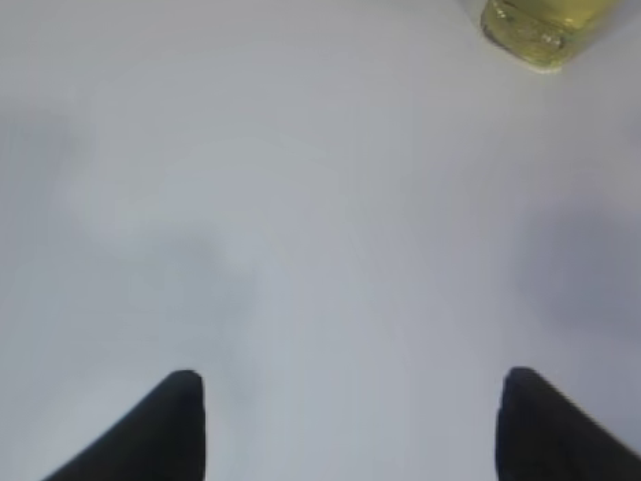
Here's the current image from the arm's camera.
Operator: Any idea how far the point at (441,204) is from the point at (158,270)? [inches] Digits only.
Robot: 6.3
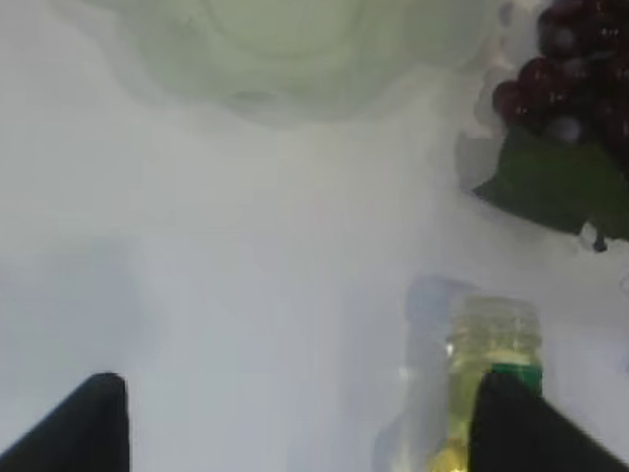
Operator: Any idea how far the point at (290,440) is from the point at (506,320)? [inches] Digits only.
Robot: 4.4
